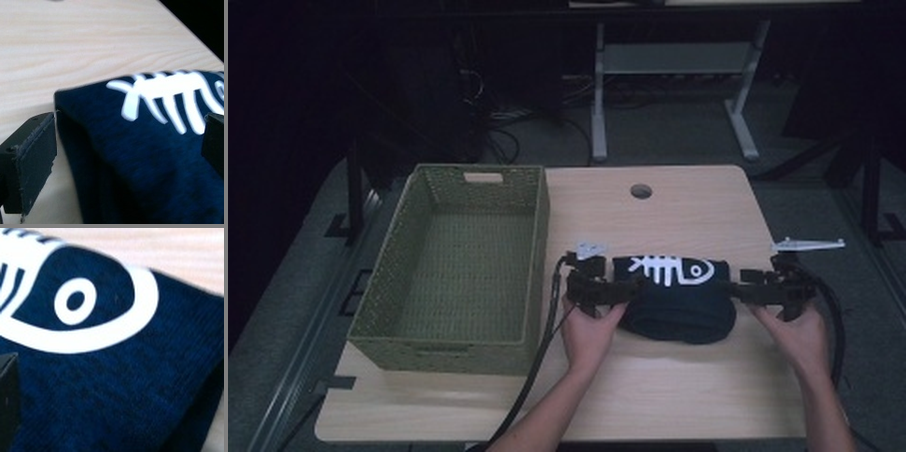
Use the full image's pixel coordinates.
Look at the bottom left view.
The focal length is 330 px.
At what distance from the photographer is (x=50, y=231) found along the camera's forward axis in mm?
270

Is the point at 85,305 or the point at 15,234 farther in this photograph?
the point at 15,234

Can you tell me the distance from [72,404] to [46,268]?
0.213ft

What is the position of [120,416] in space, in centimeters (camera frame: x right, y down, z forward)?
(0.3, 2.7, 11.7)

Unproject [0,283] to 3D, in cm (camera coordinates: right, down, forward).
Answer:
(-5.9, -3.0, 17.3)

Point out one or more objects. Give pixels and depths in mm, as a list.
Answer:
- garment [100,378]: 125 mm

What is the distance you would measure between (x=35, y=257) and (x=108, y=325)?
5.6 centimetres

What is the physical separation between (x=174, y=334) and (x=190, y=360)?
0.037 ft

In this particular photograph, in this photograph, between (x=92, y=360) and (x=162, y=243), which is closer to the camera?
(x=92, y=360)

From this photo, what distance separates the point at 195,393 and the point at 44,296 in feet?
0.26

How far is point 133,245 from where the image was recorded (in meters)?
0.23

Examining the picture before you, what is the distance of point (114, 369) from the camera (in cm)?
12.5

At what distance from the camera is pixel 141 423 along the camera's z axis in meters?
0.11

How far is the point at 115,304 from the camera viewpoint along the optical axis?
13.4cm

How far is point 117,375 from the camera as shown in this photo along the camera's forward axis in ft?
0.40

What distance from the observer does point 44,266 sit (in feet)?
0.50

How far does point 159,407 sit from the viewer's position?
11.4 cm
